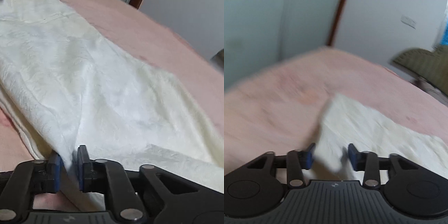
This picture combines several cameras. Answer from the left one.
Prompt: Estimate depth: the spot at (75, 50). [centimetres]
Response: Approx. 22.4 cm.

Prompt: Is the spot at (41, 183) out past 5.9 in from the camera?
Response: Nope.

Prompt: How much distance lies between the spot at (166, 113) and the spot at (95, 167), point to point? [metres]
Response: Approx. 0.174 m.

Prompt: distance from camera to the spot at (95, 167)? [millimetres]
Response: Approx. 103 mm.

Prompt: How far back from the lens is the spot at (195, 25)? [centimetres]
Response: Approx. 140.1 cm.

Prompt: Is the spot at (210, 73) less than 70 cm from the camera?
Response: Yep.

